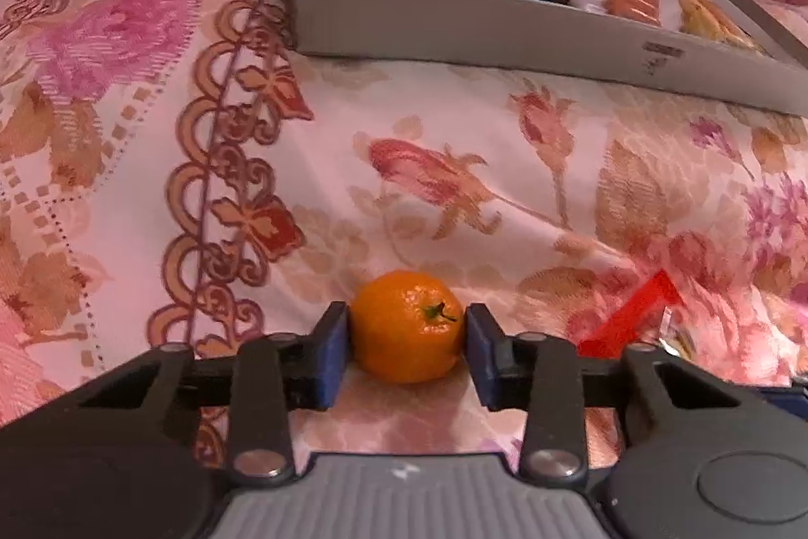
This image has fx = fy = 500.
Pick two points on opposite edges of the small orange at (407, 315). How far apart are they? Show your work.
True size ≈ 3.3 cm
Edge pixels: (407, 270), (407, 384)
Apparent size = 384 - 270 = 114 px
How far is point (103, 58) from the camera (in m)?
0.169
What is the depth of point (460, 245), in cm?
17.9
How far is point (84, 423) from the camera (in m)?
0.060
